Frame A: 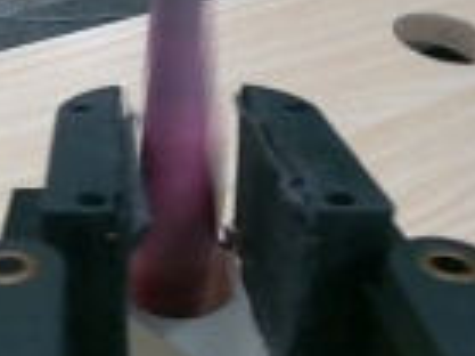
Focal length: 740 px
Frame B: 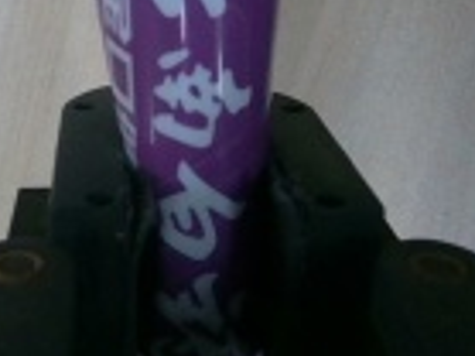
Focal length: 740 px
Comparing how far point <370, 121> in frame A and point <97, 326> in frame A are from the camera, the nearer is point <97, 326> in frame A.
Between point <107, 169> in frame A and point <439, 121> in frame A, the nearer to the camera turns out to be point <107, 169> in frame A.
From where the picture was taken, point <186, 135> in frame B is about 7 cm away.
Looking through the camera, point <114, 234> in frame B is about 7 cm away.
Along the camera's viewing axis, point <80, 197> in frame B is 7 cm out.
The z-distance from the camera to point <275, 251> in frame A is 8 cm.
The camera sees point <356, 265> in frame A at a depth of 8 cm.
